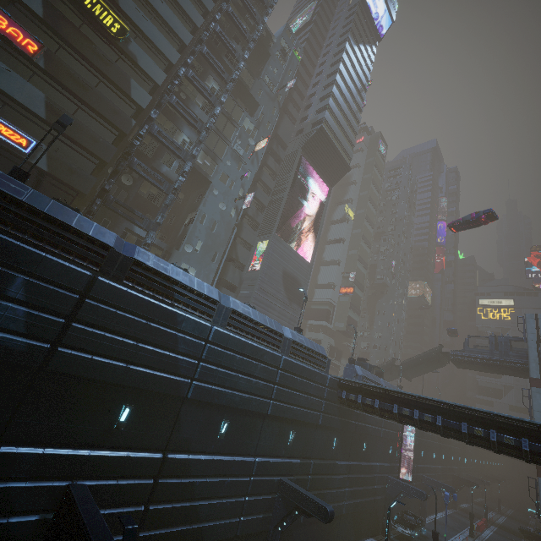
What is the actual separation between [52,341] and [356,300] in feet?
194

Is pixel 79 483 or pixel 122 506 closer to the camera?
pixel 79 483

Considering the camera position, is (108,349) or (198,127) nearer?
(108,349)

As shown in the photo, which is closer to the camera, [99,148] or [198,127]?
[99,148]

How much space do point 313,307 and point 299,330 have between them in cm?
3856

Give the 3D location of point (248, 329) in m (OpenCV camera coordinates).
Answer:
(-1.37, 3.60, 16.56)

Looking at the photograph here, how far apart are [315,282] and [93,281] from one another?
5601 centimetres

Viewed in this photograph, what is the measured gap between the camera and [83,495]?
911 cm

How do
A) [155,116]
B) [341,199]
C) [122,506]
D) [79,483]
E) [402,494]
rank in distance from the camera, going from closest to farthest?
[79,483] < [122,506] < [155,116] < [402,494] < [341,199]

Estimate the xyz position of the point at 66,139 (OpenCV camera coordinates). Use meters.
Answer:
(-13.99, -8.95, 18.53)

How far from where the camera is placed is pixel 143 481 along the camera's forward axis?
11.4 m

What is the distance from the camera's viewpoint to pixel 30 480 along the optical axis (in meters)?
8.98

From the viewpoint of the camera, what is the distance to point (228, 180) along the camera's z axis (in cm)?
3195

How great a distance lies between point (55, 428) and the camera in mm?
9586

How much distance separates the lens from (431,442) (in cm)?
3947

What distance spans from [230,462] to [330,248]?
56158mm

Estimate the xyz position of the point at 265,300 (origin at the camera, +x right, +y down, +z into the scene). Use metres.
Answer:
(-0.56, 3.64, 32.78)

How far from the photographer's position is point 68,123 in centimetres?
1298

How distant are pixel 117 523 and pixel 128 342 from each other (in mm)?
6898

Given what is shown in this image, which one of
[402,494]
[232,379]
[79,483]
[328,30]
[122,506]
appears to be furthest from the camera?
[328,30]

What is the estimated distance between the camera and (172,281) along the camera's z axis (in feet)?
43.8

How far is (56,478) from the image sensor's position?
9.51 metres

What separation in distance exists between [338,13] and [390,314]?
68.3m
